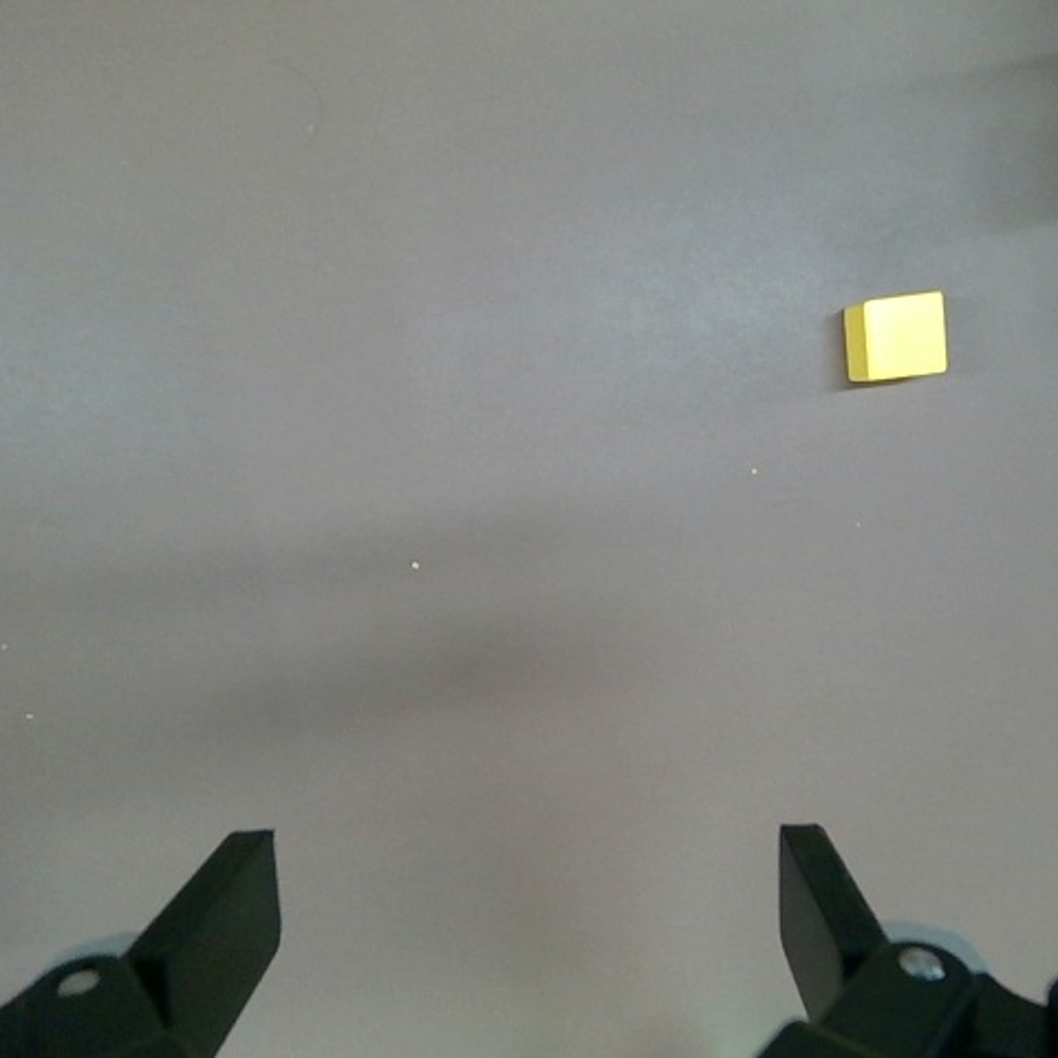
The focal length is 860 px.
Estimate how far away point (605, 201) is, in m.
0.566
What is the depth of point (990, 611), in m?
0.604
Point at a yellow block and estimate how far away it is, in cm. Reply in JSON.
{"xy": [895, 336], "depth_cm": 52.9}
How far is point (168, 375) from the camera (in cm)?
59.0
